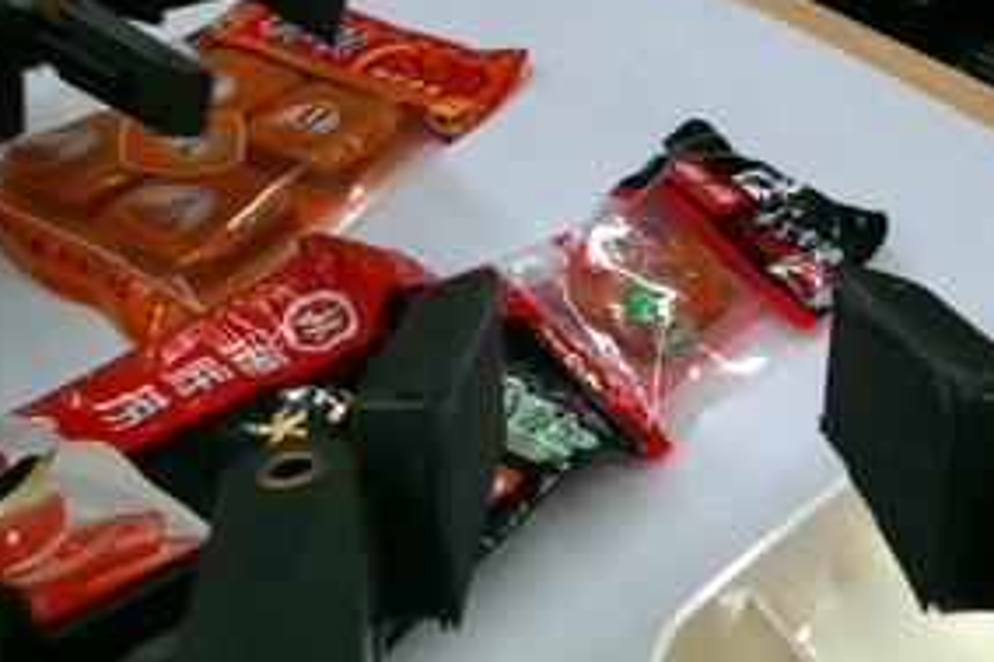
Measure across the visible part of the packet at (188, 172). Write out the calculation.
Physical size ≈ 24.8 cm
Endpoints: (7, 257), (460, 46)
Apparent size = √((460 − 7)² + (257 − 46)²) = 500 px
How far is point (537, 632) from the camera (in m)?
0.220
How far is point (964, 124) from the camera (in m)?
0.414
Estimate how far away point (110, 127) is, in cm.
34.4
